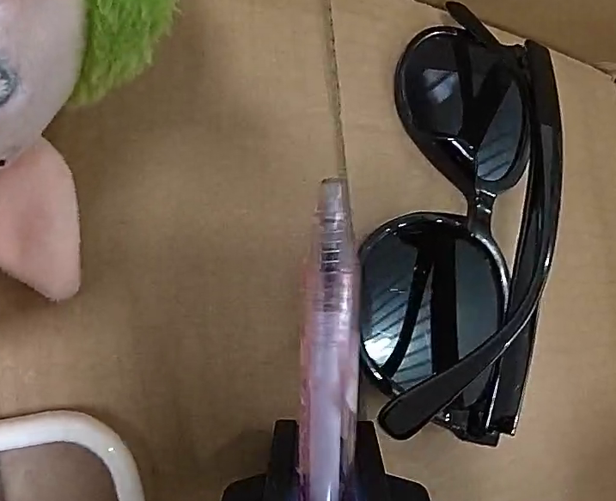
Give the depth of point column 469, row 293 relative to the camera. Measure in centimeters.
14.4 cm
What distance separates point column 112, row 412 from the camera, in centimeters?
10.9 cm
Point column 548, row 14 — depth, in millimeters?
180 mm
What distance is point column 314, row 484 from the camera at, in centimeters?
8.9 cm
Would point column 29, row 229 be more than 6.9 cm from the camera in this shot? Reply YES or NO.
YES
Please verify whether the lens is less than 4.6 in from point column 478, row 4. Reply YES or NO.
NO
